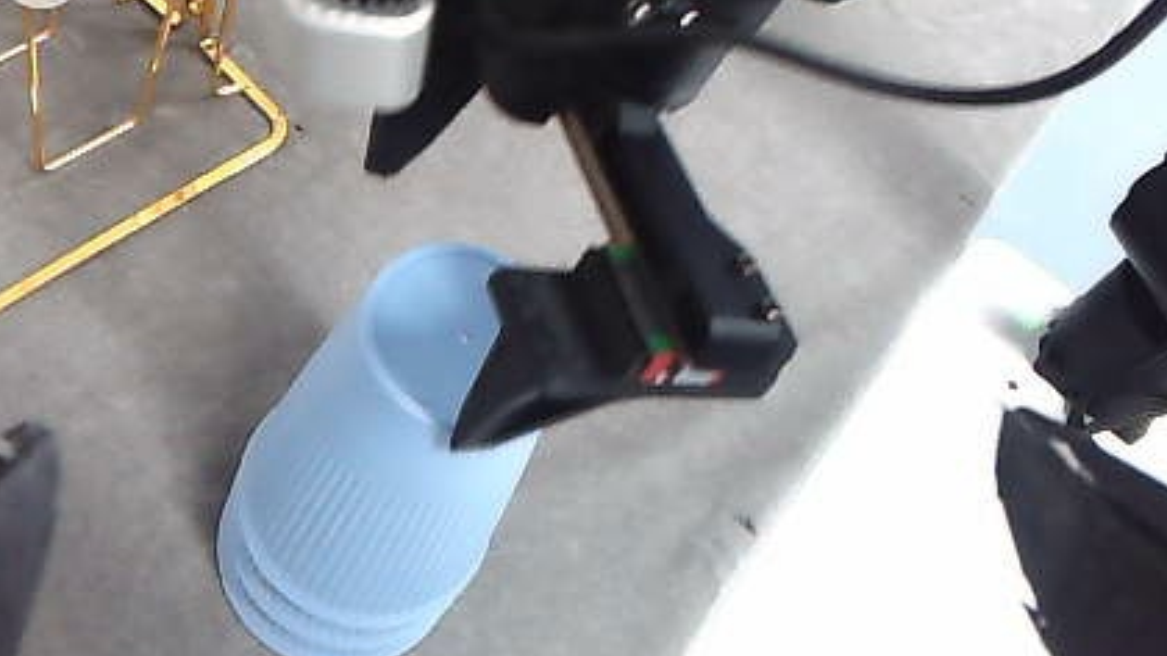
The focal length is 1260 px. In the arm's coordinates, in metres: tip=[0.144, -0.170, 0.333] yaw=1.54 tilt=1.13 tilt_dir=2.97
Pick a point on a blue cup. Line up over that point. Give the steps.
Blue cup: pixel (354, 535)
Where the gripper would land: below the picture
Error right in the picture: about 0.010 m
Error up in the picture: about 0.098 m
Picture right, in the arm's axes = (cos(yaw), sin(yaw)) = (cos(1.54), sin(1.54)) = (0.031, 1.000)
Picture up, in the arm's axes = (-sin(yaw), cos(yaw)) = (-1.000, 0.031)
Move = error right * picture right + error up * picture up = 0.010 * (0.031, 1.000) + 0.098 * (-1.000, 0.031) = (-0.098, 0.013) m
Goal = tip + move = (0.144, -0.170) + (-0.098, 0.013) = (0.046, -0.157) m
Length of the move = sqrt((-0.098)^2 + 0.013^2) = 0.099 m
Lined up before moving (within 0.02 m)? 0.099 >= 0.02, so no
